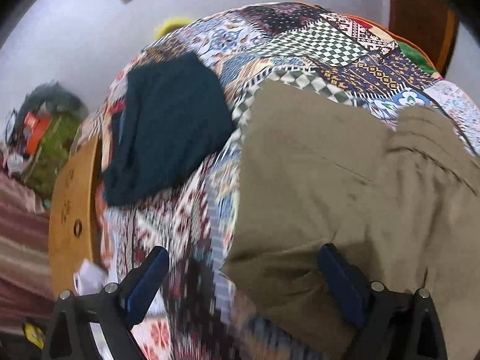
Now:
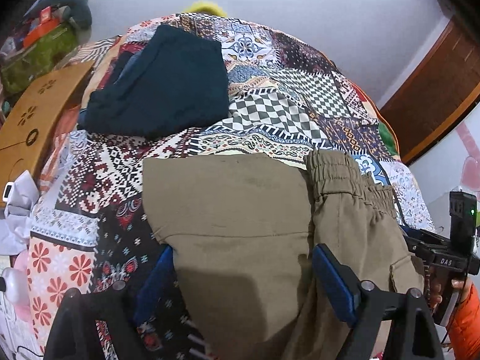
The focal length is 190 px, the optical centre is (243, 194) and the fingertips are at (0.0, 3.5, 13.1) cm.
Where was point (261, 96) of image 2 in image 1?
[258, 85]
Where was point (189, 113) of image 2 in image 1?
[197, 144]
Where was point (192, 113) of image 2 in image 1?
[200, 143]
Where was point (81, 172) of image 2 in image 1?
[127, 249]
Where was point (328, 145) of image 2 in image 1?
[361, 102]
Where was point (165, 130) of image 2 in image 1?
[183, 172]
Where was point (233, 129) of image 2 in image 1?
[243, 146]
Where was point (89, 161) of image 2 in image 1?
[131, 235]
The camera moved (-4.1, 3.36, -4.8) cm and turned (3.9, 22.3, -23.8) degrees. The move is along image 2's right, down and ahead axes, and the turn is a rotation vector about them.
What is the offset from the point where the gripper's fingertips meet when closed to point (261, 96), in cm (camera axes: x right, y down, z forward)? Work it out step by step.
Same point in image 1: (258, 85)
Lens distortion: too large to triangulate
Depth ~ 28.3 cm
Right of the camera ~ 2.9 cm
Down from the camera ~ -16.2 cm
Offset = (right, down, depth) - fingertips = (2.9, -16.2, 28.3) - (0.0, 3.5, 13.1) = (2.9, -19.7, 15.2) cm
Would the fingertips close on that exact spot? no
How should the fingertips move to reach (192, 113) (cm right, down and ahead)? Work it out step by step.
Same point in image 1: (200, 143)
Lens distortion: too large to triangulate
Depth ~ 26.4 cm
Right of the camera ~ -7.8 cm
Down from the camera ~ -12.4 cm
Offset = (right, down, depth) - fingertips = (-7.8, -12.4, 26.4) - (0.0, 3.5, 13.1) = (-7.8, -15.9, 13.3) cm
Would the fingertips close on that exact spot? no
